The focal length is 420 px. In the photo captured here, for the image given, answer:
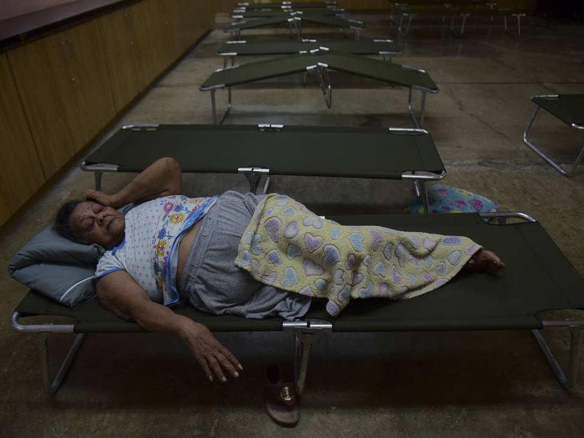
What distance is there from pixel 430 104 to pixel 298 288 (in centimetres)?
305

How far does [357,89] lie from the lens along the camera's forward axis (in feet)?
13.9

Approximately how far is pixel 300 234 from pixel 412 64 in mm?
4413

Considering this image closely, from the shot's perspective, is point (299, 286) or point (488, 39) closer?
point (299, 286)

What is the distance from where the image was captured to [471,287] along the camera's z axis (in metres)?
1.37

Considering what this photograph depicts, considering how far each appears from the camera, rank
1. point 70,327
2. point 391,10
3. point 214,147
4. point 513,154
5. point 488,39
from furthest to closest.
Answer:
point 391,10 → point 488,39 → point 513,154 → point 214,147 → point 70,327

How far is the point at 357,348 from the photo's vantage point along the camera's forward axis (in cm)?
157

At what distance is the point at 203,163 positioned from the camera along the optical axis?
6.86 ft

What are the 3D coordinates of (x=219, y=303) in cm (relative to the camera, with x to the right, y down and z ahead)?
(-23, 27, 132)

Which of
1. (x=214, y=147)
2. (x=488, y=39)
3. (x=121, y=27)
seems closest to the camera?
(x=214, y=147)

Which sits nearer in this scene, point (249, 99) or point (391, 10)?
point (249, 99)

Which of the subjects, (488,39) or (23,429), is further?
(488,39)

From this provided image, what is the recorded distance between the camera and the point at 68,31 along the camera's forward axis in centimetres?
280

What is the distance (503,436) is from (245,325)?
860 mm

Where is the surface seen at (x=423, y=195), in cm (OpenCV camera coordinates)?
(65, -12, 204)

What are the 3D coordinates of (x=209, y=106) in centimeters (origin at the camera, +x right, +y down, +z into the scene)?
(-75, -103, 381)

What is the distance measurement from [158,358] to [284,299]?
586 millimetres

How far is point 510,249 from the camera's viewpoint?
1.55 meters

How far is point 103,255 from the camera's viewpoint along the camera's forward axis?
4.61 feet

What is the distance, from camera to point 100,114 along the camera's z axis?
10.6 ft

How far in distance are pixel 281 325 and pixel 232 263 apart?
0.86 feet

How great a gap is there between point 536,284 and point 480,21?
26.4ft

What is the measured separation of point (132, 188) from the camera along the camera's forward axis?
1.67 m
